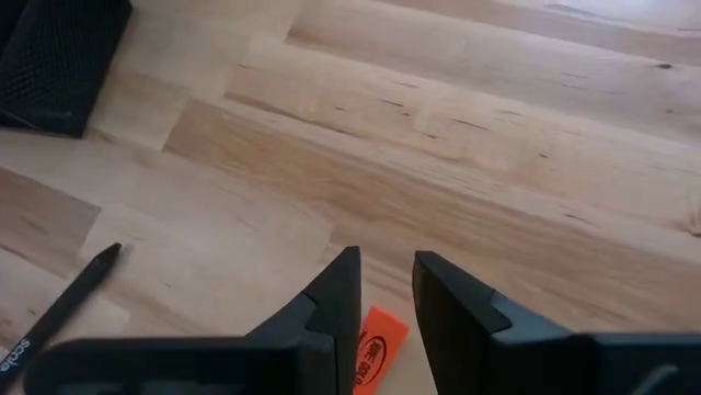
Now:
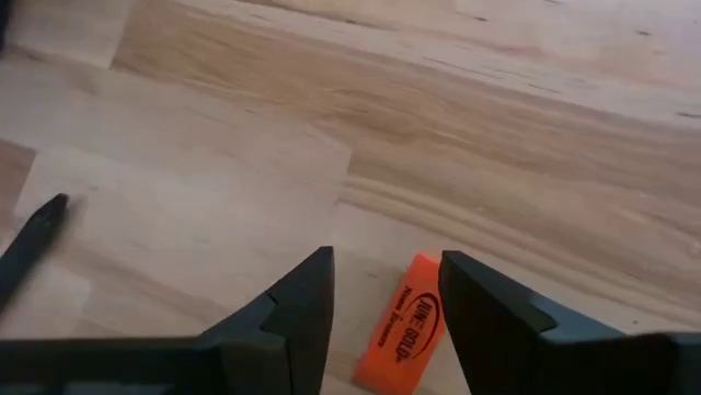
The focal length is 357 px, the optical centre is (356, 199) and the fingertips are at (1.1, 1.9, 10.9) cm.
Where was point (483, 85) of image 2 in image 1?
[432, 184]
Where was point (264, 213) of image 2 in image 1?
[265, 267]
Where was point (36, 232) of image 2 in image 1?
[94, 271]
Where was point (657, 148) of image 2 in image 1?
[551, 239]
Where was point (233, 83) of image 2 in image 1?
[251, 169]
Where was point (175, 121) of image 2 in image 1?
[206, 193]
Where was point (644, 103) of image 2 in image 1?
[543, 206]
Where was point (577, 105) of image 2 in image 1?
[497, 204]
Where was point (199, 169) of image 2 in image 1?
[220, 231]
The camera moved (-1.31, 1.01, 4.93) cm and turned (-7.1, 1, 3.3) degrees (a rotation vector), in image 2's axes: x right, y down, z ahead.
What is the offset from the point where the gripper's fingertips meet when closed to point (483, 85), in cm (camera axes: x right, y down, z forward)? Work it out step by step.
Match in image 1: (432, 184)
Lens distortion: small
Without the rotation = (432, 184) rotated by (7.1, -1, -3.3) degrees = (424, 135)
Shift in x = 424 − 483 = -59 px
Pixels from centre = 424 − 356 = 68 px
Depth = (focal length × move right − pixels from centre × move ahead) / shift = (357 × (-1.31) − 68 × 4.93) / (-59) = (-467.67 − 335.24) / (-59) = -802.91 / (-59) = 13.6 cm
Right of the camera = (x − centre x) × depth / focal length = (483 − 356) × 13.6 / 357 = 4.8 cm
Down from the camera = (y − centre y) × depth / focal length = (85 − 199) × 13.6 / 357 = -4.3 cm
Offset = (right, down, depth) − fingertips = (4.8, -4.3, 13.6) − (1.1, 1.9, 10.9) = (3.7, -6.2, 2.7) cm
Would closing now pinch that exact spot? no
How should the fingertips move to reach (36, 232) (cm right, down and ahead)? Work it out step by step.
Match in image 1: (94, 271)
Lens distortion: small
Without the rotation = (94, 271) rotated by (7.1, -1, -3.3) degrees = (93, 241)
Shift in x = 93 − 36 = 57 px
Pixels from centre = 93 − 356 = -263 px
Depth = (focal length × move right − pixels from centre × move ahead) / shift = (357 × (-1.31) − (-263) × 4.93) / 57 = (-467.67 − (-1296.59)) / 57 = 828.92 / 57 = 14.5 cm
Right of the camera ≈ -13.2 cm
Down from the camera ≈ 1.4 cm
Offset = (right, down, depth) − fingertips = (-13.2, 1.4, 14.5) − (1.1, 1.9, 10.9) = (-14.3, -0.5, 3.6) cm
Would closing now pinch that exact spot? no
